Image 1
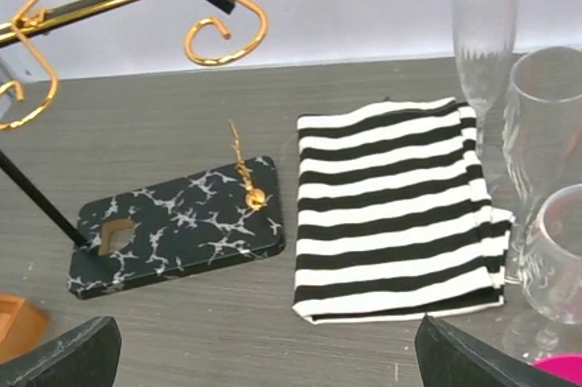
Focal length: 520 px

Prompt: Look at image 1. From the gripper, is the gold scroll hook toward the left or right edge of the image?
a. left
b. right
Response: a

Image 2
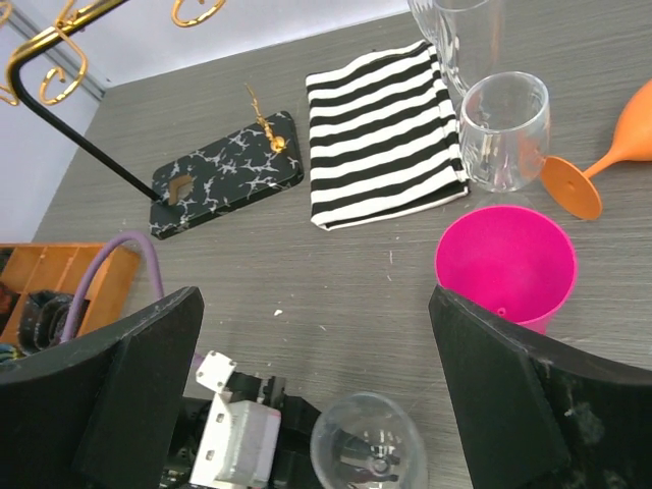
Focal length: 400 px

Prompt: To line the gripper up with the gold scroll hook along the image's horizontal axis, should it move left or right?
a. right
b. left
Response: b

